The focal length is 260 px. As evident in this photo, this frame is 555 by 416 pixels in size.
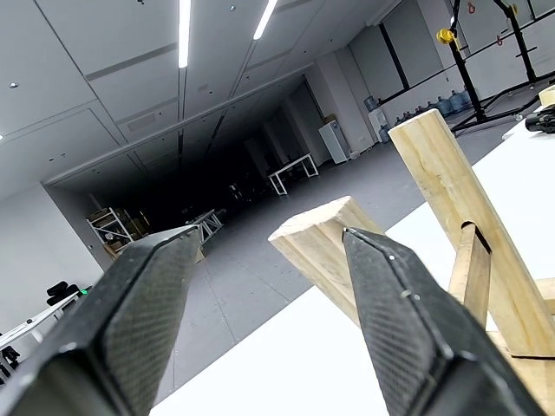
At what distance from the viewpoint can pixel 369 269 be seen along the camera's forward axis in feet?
0.249

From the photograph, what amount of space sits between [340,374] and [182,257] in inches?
12.09

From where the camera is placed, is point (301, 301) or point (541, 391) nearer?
point (541, 391)

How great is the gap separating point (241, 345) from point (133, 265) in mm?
458

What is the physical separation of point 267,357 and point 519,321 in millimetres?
319

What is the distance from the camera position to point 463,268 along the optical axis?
15.3 cm

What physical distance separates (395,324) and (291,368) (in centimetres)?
35.1

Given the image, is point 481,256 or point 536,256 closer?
point 481,256

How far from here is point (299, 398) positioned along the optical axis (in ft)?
1.030

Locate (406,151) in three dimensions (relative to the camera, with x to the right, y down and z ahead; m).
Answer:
(0.106, -0.058, 0.217)

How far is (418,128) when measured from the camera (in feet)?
0.674

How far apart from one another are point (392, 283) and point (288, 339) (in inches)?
15.80

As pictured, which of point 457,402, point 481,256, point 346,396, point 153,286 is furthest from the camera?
point 346,396

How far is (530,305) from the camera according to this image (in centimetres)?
20.2

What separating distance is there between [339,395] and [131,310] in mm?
307

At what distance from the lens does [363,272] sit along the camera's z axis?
0.263ft

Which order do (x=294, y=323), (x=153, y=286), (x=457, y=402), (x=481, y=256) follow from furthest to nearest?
(x=294, y=323) → (x=481, y=256) → (x=153, y=286) → (x=457, y=402)

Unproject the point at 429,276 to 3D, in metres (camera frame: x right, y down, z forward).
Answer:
(0.036, 0.013, 0.062)

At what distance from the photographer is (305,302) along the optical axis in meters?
0.495

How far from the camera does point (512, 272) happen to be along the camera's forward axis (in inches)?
7.98

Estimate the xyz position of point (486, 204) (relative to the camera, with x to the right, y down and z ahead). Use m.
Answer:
(0.157, -0.013, 0.199)

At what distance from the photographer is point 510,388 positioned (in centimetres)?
4.0

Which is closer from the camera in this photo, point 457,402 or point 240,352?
point 457,402
